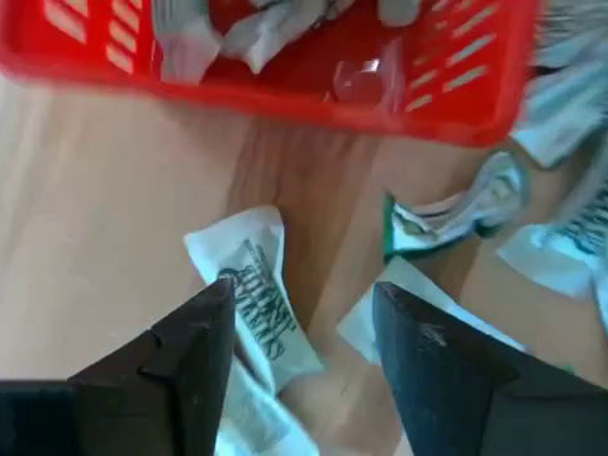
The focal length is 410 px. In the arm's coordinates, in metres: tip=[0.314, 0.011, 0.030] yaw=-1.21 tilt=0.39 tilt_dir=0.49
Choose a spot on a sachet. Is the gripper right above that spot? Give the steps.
Sachet: pixel (260, 304)
Going straight down, the gripper lands at: (307, 290)
Error right in the picture ≈ -0.016 m
Error up in the picture ≈ -0.005 m
Picture right, in the arm's axes = (cos(yaw), sin(yaw)) = (cos(-1.21), sin(-1.21)) = (0.353, -0.936)
Picture up, in the arm's axes = (-sin(yaw), cos(yaw)) = (0.936, 0.353)
Move = error right * picture right + error up * picture up = -0.016 * (0.353, -0.936) + (-0.005) * (0.936, 0.353) = (-0.010, 0.013) m
New position = tip + move = (0.314, 0.011) + (-0.010, 0.013) = (0.304, 0.024) m
Distance to move = sqrt((-0.010)^2 + 0.013^2) = 0.016 m
Lined up (within 0.02 m)? 0.016 < 0.02, so yes
